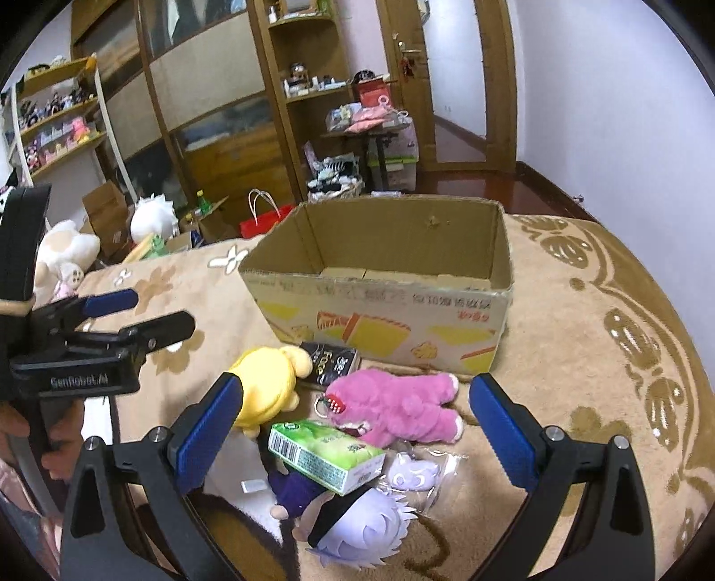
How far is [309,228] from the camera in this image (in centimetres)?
35.3

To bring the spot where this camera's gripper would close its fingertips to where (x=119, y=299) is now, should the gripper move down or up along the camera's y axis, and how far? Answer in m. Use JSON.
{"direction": "up", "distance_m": 0.034}

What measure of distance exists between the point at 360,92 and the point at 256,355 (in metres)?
1.662

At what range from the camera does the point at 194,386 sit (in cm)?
28.1

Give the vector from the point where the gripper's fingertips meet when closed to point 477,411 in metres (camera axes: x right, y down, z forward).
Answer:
(0.047, 0.010, -0.033)

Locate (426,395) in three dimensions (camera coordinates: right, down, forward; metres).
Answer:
(0.054, 0.076, 0.199)

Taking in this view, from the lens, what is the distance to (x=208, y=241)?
43.76 inches

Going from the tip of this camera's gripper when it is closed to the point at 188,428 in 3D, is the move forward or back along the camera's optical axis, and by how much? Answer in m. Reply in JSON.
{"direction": "back", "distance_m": 0.064}

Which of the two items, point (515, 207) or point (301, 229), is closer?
point (301, 229)

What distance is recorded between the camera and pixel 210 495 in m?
0.181

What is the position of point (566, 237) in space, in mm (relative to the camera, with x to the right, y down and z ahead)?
(356, -101, 359)

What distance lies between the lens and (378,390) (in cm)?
20.8

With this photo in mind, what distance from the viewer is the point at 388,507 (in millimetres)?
147

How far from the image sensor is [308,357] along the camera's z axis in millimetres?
242

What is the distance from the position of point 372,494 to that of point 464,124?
83.23 inches

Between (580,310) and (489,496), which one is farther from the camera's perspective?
(580,310)

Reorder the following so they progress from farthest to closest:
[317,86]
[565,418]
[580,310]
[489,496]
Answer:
[317,86]
[580,310]
[565,418]
[489,496]

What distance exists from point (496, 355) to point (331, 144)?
147.3 centimetres

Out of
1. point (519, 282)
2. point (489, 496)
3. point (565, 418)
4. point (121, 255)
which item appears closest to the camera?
point (489, 496)

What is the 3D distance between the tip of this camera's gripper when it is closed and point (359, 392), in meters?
0.084

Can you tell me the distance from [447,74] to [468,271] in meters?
1.843

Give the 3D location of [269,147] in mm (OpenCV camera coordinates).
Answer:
(-455, -779, 1235)

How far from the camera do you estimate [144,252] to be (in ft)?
2.467

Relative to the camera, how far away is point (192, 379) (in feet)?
0.951

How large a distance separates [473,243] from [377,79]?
1.541 meters

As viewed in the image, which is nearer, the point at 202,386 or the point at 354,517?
the point at 354,517

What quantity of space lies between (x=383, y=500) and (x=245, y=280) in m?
0.224
